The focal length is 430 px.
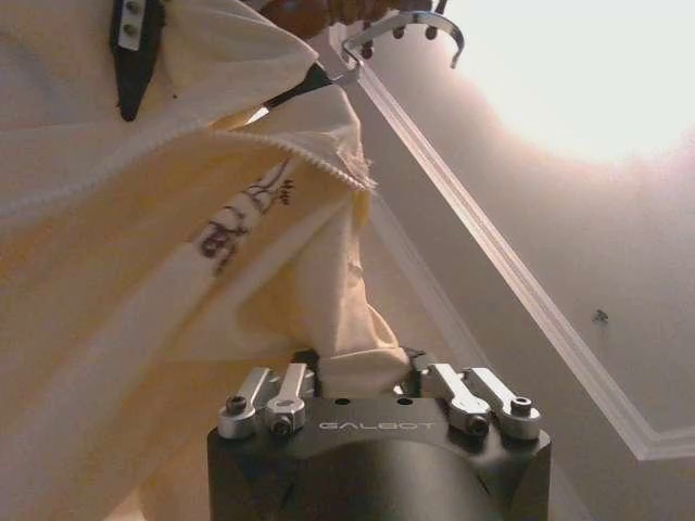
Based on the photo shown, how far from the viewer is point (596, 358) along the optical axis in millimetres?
1893

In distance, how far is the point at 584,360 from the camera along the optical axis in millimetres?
1900

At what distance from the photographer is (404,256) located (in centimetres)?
252.1

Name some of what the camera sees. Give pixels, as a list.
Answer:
- hanger [374, 33]
- shirt [164, 250]

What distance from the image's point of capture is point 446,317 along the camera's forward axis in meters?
2.397

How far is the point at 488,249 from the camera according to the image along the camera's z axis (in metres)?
2.054

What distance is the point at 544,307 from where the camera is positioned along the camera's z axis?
1.977 metres

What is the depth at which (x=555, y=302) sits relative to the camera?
197.7cm
